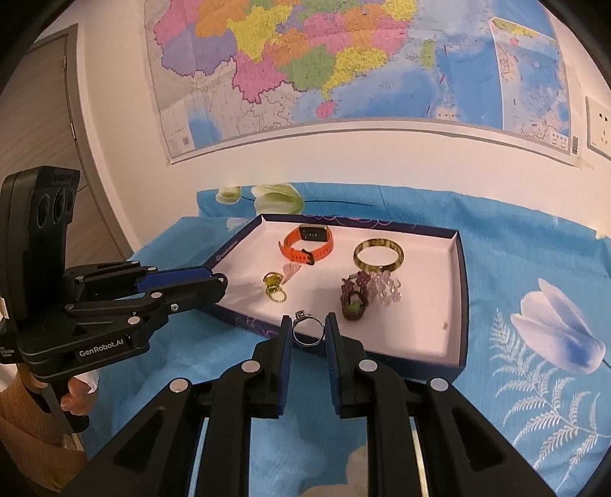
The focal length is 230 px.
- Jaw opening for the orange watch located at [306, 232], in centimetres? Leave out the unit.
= 7.0
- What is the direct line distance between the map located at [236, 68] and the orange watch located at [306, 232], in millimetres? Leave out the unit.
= 355
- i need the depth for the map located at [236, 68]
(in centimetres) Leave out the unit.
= 31.4
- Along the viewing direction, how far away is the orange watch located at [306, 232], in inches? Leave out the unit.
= 12.8
